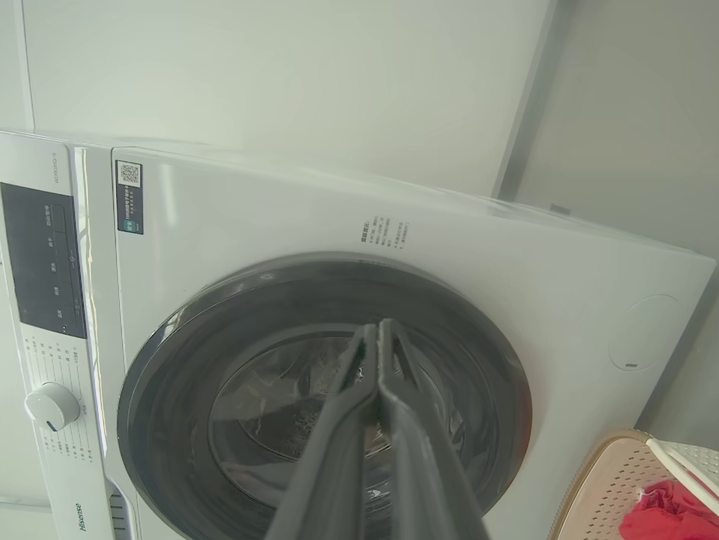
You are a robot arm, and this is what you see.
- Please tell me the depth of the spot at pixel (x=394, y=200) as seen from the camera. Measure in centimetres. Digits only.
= 34.4
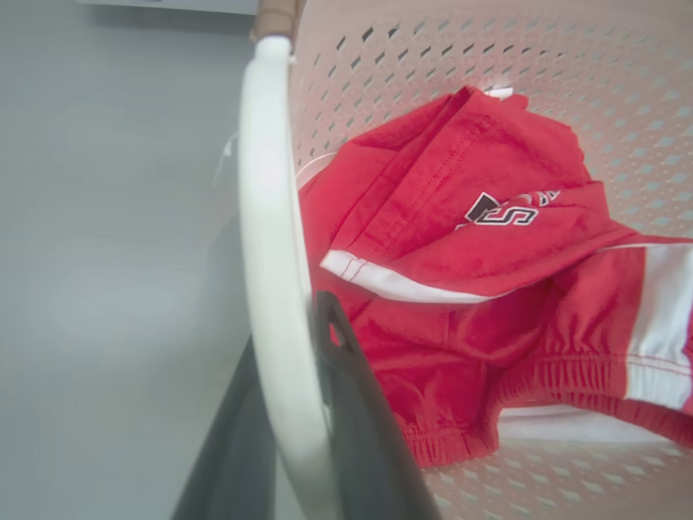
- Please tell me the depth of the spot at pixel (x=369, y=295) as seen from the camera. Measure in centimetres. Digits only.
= 19.8
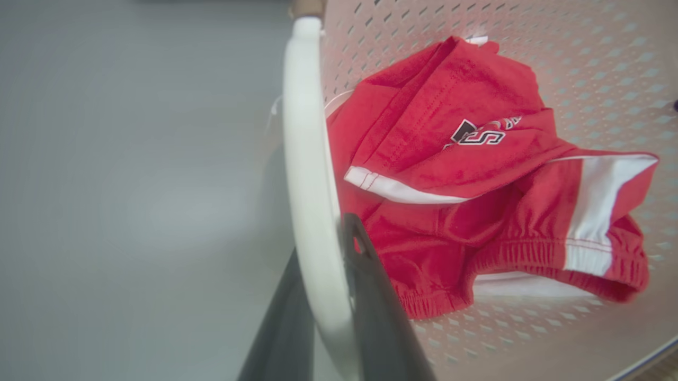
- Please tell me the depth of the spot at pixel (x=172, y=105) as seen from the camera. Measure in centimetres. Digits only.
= 20.4
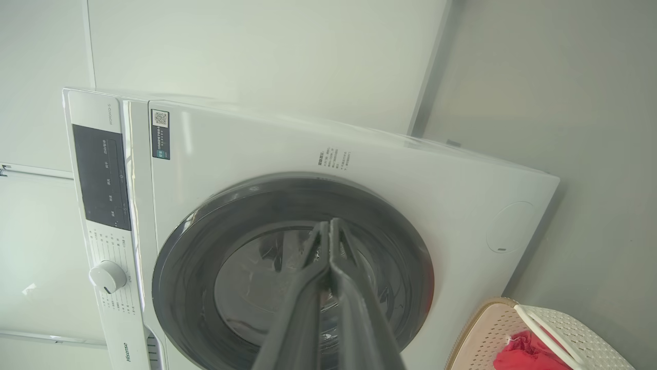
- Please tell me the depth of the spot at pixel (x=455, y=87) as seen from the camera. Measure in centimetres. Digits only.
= 78.1
